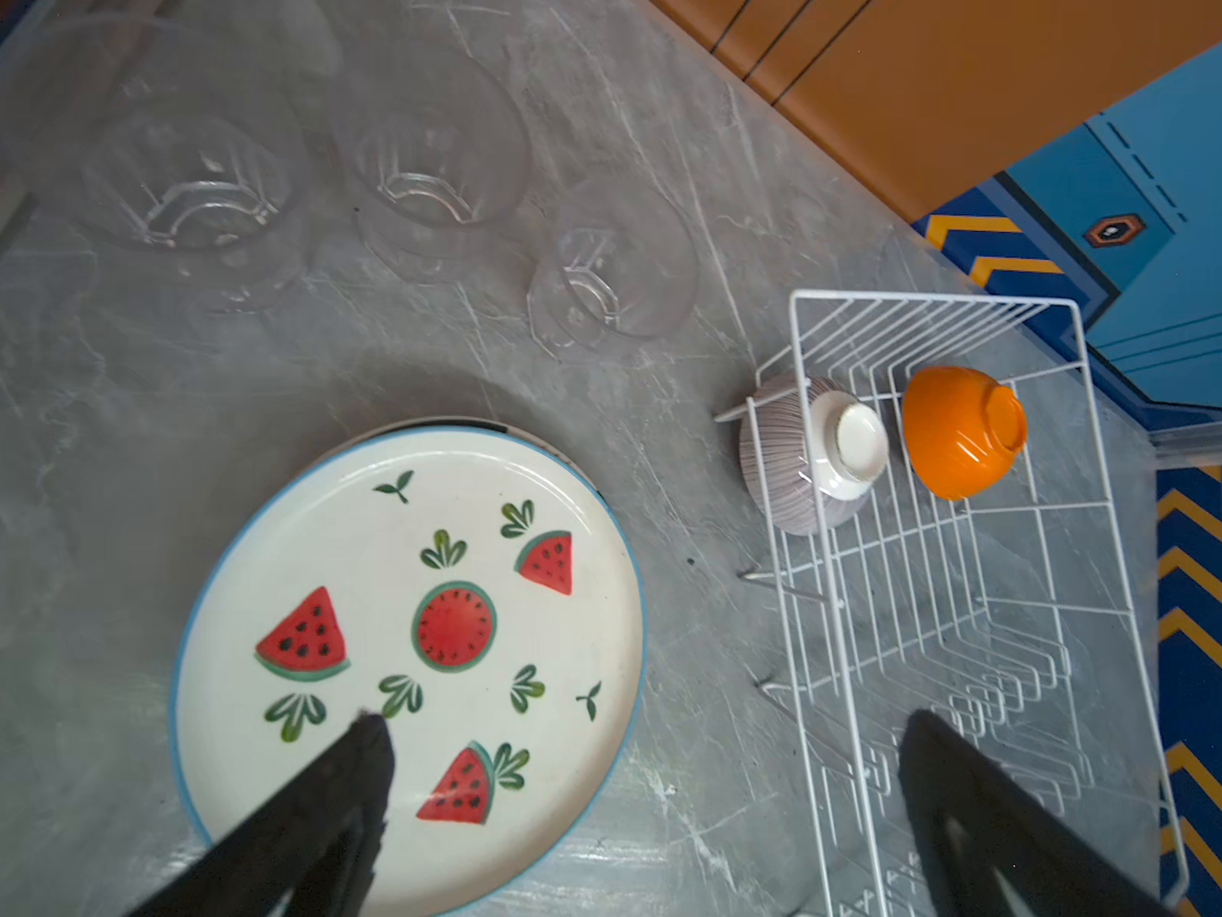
With columns numbered from the left edge, is the column shift that would bring the orange bowl at x=963, y=412 to the centre positive or negative?
Negative

Would a gripper entering from the left border of the photo reach the orange bowl at x=963, y=412 sooner than one entering from the right border?
No

Which vertical rule-of-thirds line is the dish rack at x=958, y=607 farther from: left or right?
Left

